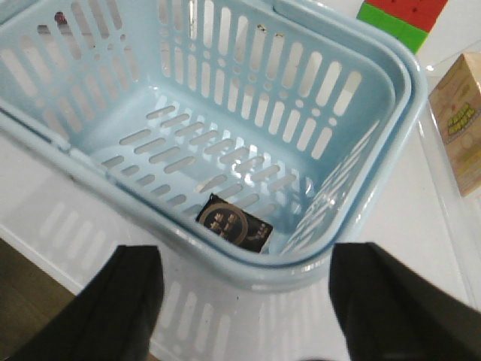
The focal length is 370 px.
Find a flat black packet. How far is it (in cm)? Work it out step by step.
Pixel: (234, 223)
Edges: (203, 207), (266, 242)
Apparent size = √((266 - 203)² + (242 - 207)²) = 72 px
True size ≈ 7.1 cm
Depth = focal length · true size / apparent size = 370 · 7.1 / 72 = 36.5 cm
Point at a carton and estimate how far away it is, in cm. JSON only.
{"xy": [462, 113], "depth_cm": 43.6}
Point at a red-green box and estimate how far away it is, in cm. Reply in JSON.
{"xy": [402, 15], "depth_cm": 45.4}
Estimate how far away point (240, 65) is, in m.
0.38
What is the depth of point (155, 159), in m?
0.43
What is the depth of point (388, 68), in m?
0.29
